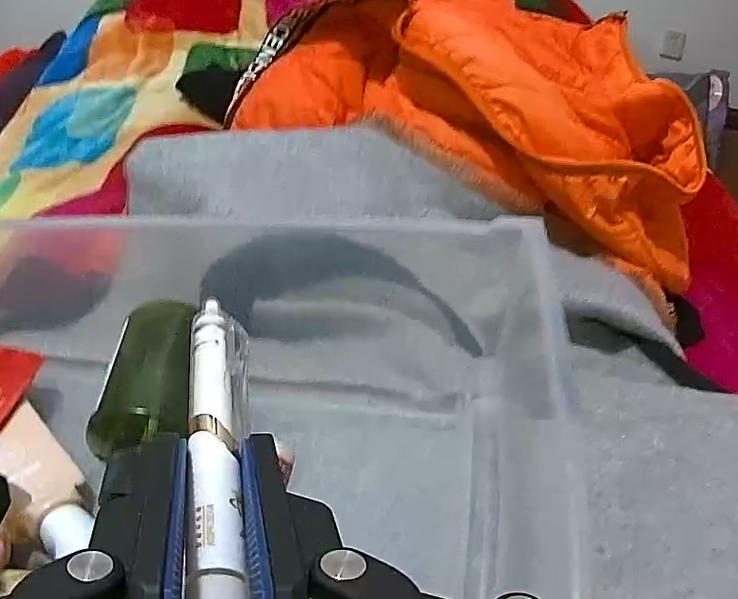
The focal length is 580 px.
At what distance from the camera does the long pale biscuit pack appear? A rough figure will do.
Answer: Not in view.
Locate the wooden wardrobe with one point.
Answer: Not in view.
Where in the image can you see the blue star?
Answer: Not in frame.
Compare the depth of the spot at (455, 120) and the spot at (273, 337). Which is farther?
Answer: The spot at (455, 120).
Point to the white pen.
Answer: (216, 531)
